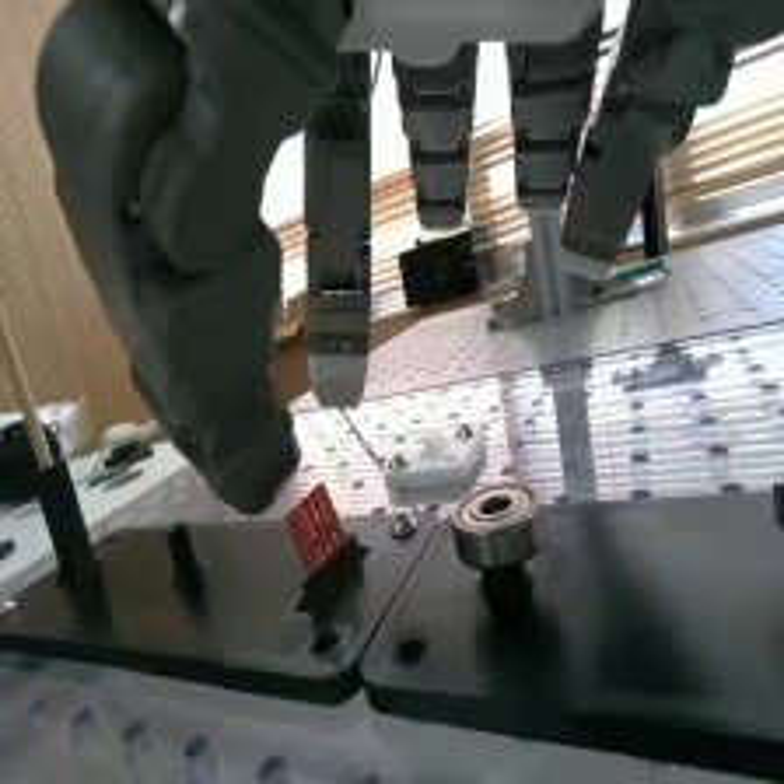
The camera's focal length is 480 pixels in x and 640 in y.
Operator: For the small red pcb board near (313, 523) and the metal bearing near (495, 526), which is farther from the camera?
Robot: That's the small red pcb board.
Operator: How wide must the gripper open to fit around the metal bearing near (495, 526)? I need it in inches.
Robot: It measures about 0.8 inches.
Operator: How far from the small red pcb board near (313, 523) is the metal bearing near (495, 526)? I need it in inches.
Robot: 2.4 inches
